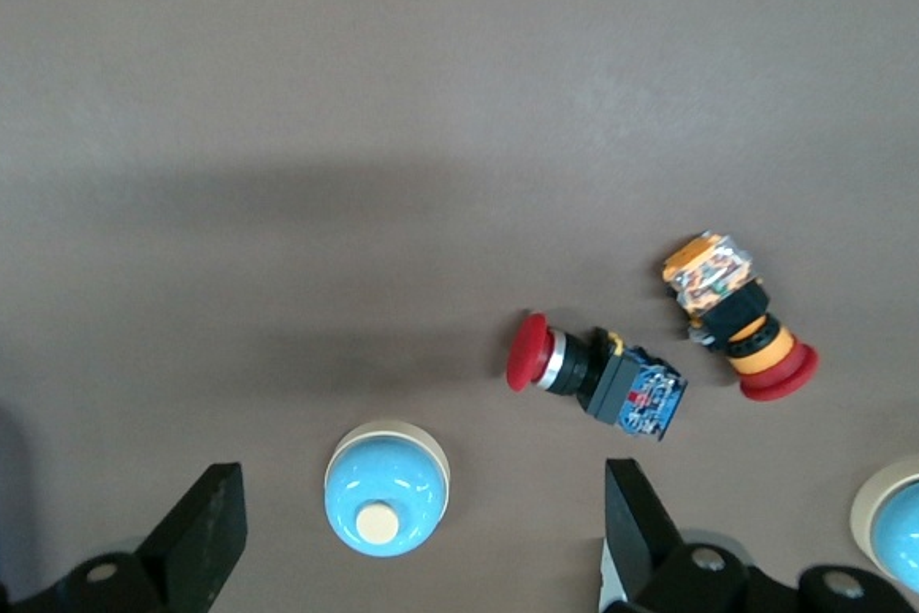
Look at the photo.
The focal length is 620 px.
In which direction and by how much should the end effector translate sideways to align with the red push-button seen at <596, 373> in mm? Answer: right 73 mm
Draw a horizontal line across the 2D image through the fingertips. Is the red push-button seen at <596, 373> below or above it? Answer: above
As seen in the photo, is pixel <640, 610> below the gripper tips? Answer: yes
